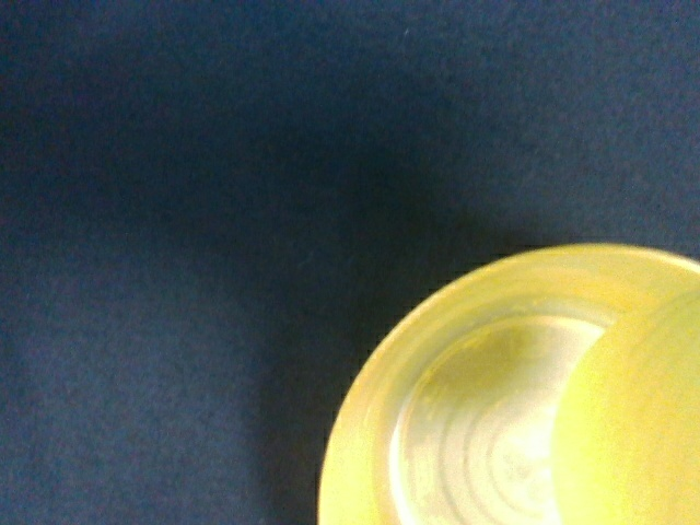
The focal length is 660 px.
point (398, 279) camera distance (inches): 7.5
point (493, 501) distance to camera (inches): 7.4
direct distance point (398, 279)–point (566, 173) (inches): 2.2
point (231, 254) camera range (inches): 7.5
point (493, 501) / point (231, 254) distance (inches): 4.0
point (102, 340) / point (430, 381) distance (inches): 3.7
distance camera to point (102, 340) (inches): 7.5
